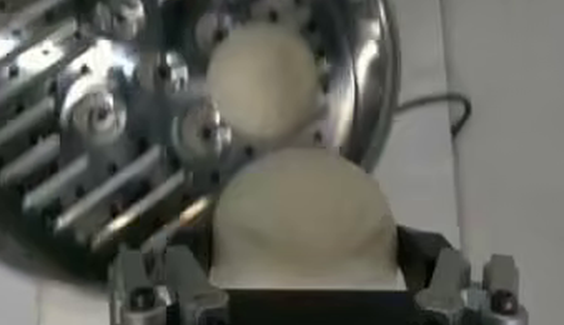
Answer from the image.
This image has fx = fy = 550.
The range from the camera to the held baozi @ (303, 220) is 21.5cm.
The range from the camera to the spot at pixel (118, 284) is 16.3cm.
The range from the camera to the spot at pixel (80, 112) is 37.4cm.
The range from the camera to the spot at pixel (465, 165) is 56.5cm.
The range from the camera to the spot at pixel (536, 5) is 62.7cm.
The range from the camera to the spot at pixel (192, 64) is 39.6cm.
